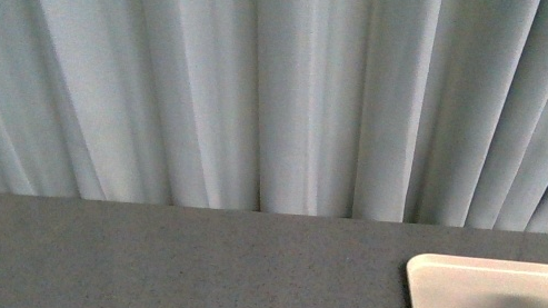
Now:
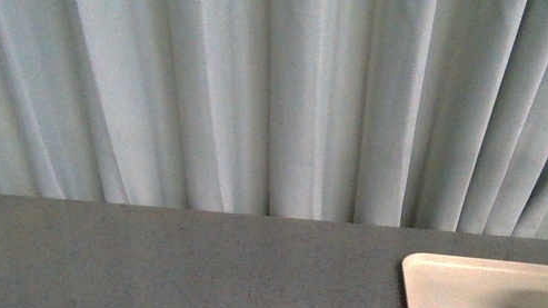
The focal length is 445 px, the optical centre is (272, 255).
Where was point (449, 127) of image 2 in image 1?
[458, 112]
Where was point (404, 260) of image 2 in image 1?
[408, 263]
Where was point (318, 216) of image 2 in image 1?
[313, 210]
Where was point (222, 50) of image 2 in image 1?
[202, 28]
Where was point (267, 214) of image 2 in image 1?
[257, 208]
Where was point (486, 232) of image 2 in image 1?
[497, 227]
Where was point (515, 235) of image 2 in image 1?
[529, 229]
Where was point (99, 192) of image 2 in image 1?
[73, 187]
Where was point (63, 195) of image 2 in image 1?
[33, 190]
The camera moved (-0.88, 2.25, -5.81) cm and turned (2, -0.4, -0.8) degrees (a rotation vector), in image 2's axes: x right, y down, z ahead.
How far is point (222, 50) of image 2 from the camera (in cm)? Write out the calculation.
Match in image 1: (202, 28)
Lens distortion: small
Corrected for the turn = (202, 28) rotated by (-2, 0.4, 0.8) degrees = (209, 47)
Shift in x = 209 - 222 = -13 px
Pixels from centre = 209 - 272 = -63 px
Depth = (focal length * move right - pixels from centre * move ahead) / shift = (445 * (-0.88) - (-63) * (-5.81)) / (-13) = (-391.6 - 366.03) / (-13) = -757.63 / (-13) = 58.3 cm
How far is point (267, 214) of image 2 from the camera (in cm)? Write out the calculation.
Match in image 1: (257, 208)
Lens distortion: small
Corrected for the turn = (257, 208) rotated by (-2, 0.4, 0.8) degrees = (261, 223)
Shift in y = 223 - 214 = 9 px, too small to triangulate
Estimated depth ≈ 72.3 cm
